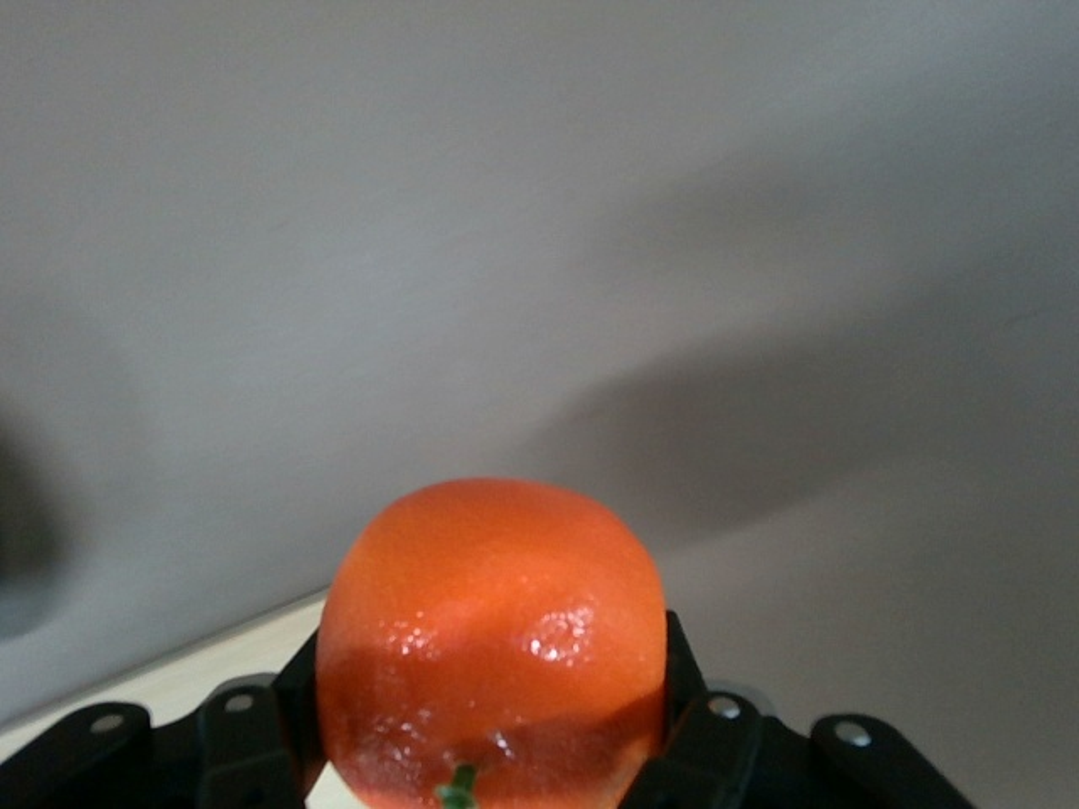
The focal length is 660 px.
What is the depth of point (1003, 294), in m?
0.239
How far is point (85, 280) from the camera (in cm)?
27.6
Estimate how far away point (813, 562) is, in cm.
27.1
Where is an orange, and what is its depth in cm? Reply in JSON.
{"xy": [493, 632], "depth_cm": 11.6}
